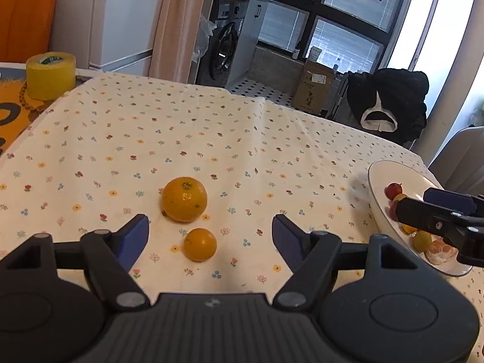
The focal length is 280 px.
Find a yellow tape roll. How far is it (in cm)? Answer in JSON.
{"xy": [51, 71], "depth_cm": 32.7}
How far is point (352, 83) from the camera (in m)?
1.109
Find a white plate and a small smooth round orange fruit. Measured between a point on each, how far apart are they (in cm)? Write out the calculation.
White plate: at (383, 172), depth ≈ 33.5 cm
Small smooth round orange fruit: at (184, 199), depth ≈ 22.1 cm
Difference in the image plane ≈ 26.6 cm
Depth difference = 33.5 - 22.1 = 11.4 cm
Distance = sqrt(difference in the image plane^2 + depth difference^2) = sqrt(26.6^2 + 11.4^2) = 28.9 cm
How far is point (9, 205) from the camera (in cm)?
19.0
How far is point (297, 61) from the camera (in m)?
2.548
